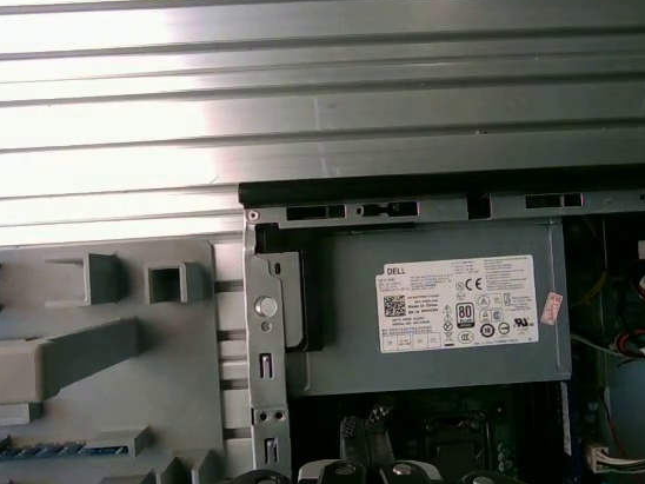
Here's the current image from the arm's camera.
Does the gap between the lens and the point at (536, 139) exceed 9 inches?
yes
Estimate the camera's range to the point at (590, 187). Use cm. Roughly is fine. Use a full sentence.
The point at (590, 187) lies at roughly 22 centimetres from the camera.
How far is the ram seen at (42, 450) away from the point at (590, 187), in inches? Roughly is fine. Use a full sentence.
Measured point to point, the ram seen at (42, 450) and the point at (590, 187) are 16 inches apart.
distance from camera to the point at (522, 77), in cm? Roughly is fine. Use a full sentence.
Relative to the camera, the point at (522, 77) sits at a depth of 39 centimetres.
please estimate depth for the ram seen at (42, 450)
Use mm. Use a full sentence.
The ram seen at (42, 450) is at a depth of 356 millimetres.
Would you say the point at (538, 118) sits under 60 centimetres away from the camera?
yes
